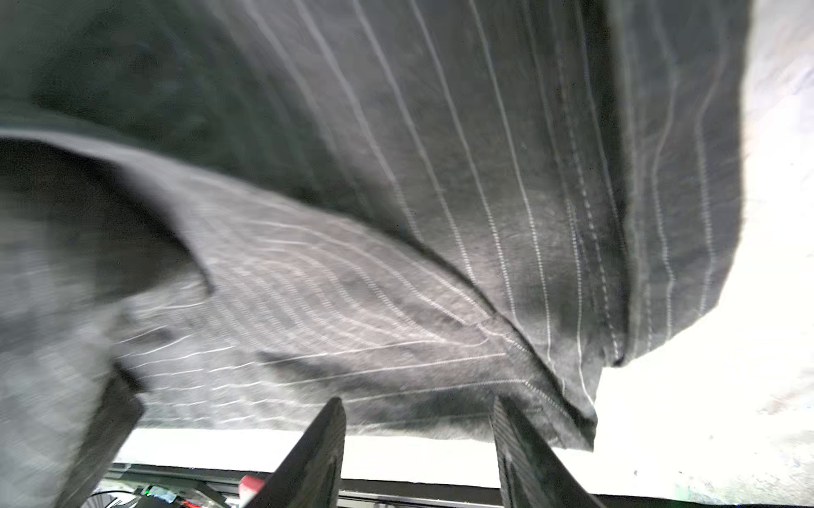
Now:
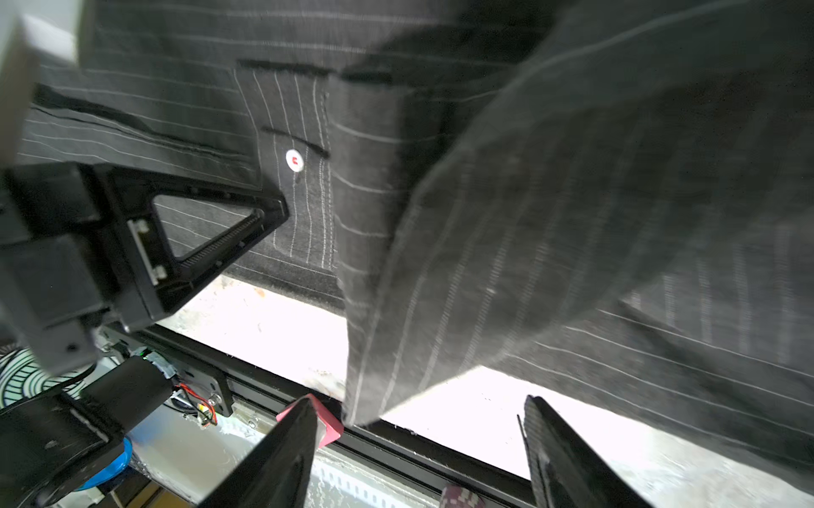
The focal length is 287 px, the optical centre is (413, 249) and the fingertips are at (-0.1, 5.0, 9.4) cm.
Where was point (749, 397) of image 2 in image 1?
[382, 380]
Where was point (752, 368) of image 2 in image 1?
[373, 356]
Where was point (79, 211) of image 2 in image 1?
out of view
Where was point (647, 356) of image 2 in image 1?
[294, 384]
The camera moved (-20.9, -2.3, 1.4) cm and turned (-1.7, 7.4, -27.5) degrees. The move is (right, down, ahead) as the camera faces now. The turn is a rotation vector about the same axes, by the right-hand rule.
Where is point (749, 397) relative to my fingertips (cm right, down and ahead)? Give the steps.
Match in image 1: (382, 380)
Lens distortion: small
Without the rotation = (382, 380) rotated by (1.7, -7.4, 27.5) degrees = (289, 336)
Shift in x = 289 - 749 = -460 px
Pixels from centre = 289 - 413 = -124 px
Depth = (focal length * move right - pixels from centre * move ahead) / shift = (287 * (-20.9) - (-124) * 1.4) / (-460) = (-5998.3 - (-173.6)) / (-460) = -5824.7 / (-460) = 12.7 cm
Right of the camera ≈ 15.0 cm
Down from the camera ≈ 6.2 cm
Offset = (right, down, depth) - fingertips = (15.0, 6.2, 12.7) - (-0.1, 5.0, 9.4) = (15.1, 1.2, 3.3) cm
Between the fingers? no
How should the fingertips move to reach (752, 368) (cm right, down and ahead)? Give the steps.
Match in image 1: (373, 356)
Lens distortion: small
Without the rotation = (373, 356) rotated by (1.7, -7.4, 27.5) degrees = (291, 310)
Shift in x = 291 - 752 = -461 px
Pixels from centre = 291 - 413 = -122 px
Depth = (focal length * move right - pixels from centre * move ahead) / shift = (287 * (-20.9) - (-122) * 1.4) / (-461) = (-5998.3 - (-170.8)) / (-461) = -5827.5 / (-461) = 12.6 cm
Right of the camera ≈ 15.0 cm
Down from the camera ≈ 4.9 cm
Offset = (right, down, depth) - fingertips = (15.0, 4.9, 12.6) - (-0.1, 5.0, 9.4) = (15.1, -0.1, 3.2) cm
Between the fingers? no
